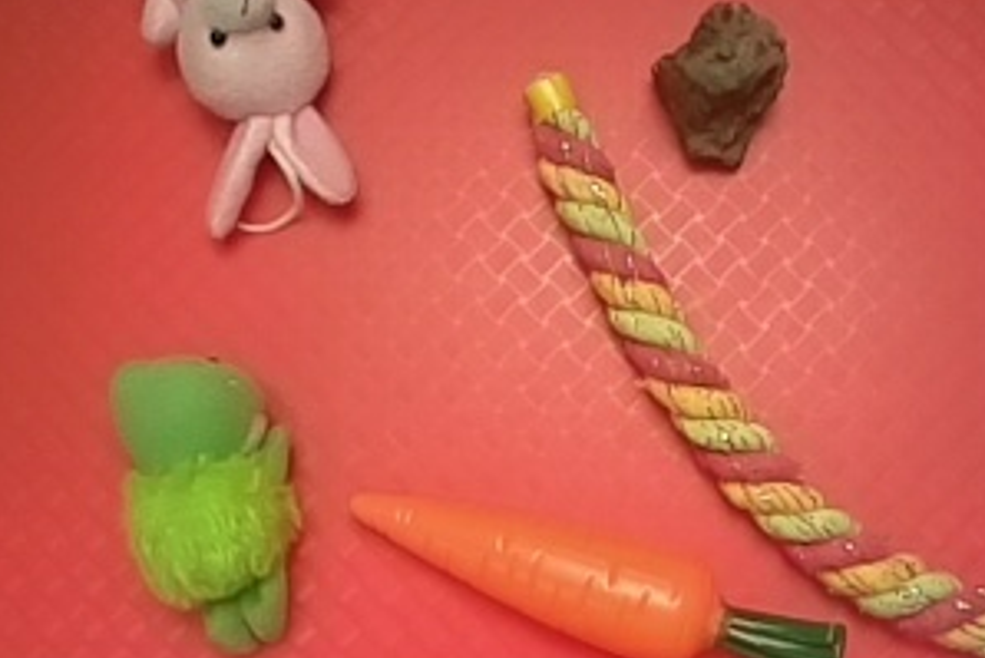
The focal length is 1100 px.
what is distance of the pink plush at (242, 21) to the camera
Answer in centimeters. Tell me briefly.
The estimated depth of the pink plush at (242, 21) from the camera is 29 cm.
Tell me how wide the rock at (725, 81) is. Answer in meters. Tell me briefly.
The breadth of the rock at (725, 81) is about 0.03 m.
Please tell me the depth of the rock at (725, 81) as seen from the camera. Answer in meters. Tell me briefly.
The rock at (725, 81) lies at roughly 0.29 m from the camera.
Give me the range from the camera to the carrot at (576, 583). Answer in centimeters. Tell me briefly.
Relative to the camera, the carrot at (576, 583) sits at a depth of 29 cm.
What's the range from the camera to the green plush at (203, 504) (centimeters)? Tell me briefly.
The depth of the green plush at (203, 504) is 28 cm.
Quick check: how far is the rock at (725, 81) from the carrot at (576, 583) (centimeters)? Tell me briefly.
The real-world distance between the rock at (725, 81) and the carrot at (576, 583) is approximately 14 cm.
